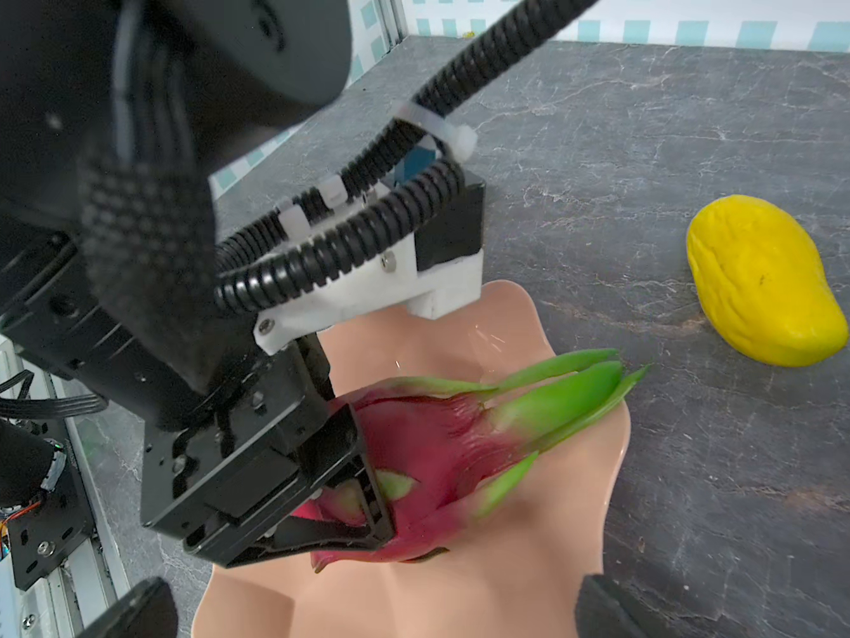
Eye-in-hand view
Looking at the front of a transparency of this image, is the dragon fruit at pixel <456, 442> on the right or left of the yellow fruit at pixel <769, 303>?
Left.
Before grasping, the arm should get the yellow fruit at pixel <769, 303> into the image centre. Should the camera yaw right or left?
Right.
